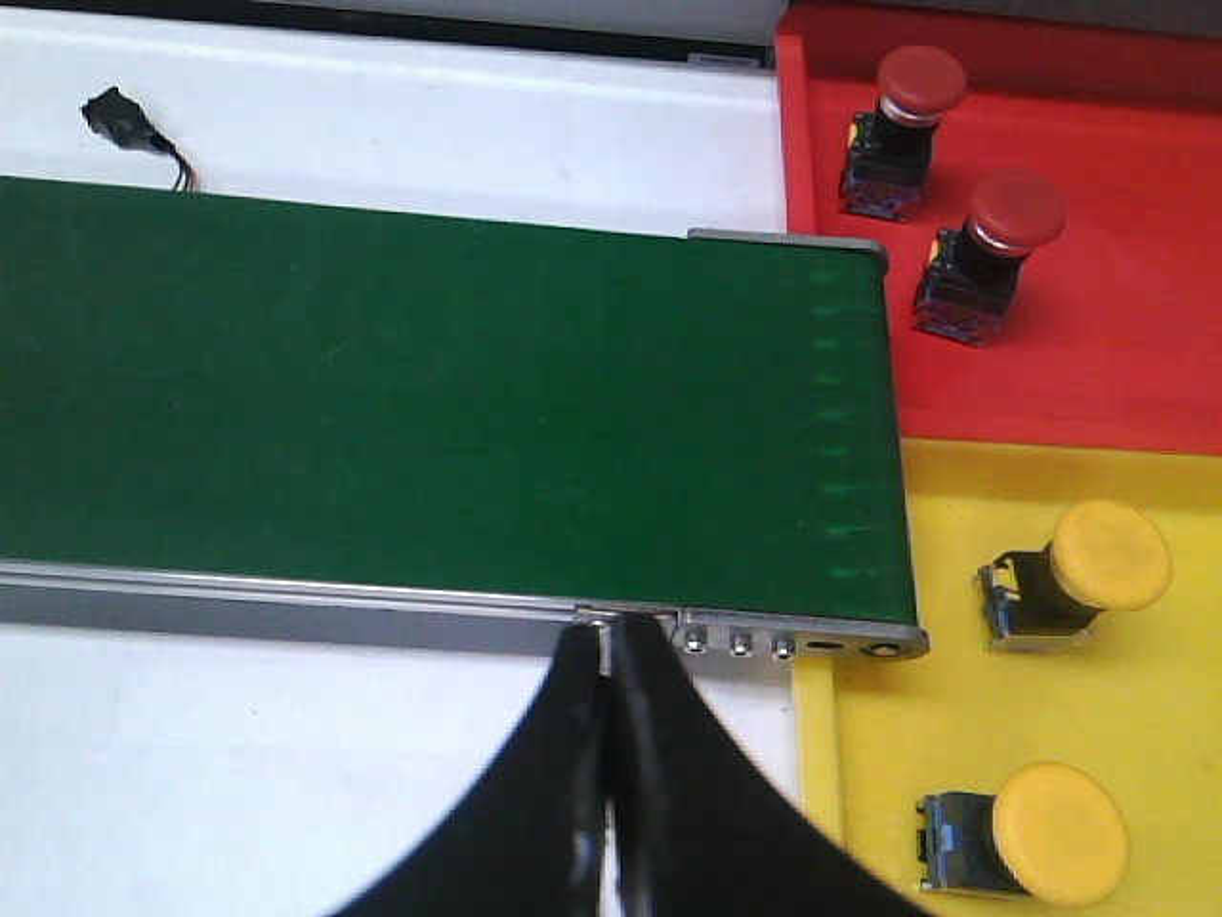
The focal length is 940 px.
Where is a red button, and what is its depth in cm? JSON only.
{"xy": [923, 77], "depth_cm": 40.2}
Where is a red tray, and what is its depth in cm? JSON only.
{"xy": [1104, 354], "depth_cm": 43.4}
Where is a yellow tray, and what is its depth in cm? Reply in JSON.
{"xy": [1121, 707], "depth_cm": 35.9}
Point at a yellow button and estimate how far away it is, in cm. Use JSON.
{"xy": [1058, 826], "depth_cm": 26.5}
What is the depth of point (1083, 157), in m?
0.491
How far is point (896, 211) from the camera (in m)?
0.457
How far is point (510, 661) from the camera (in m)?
0.356
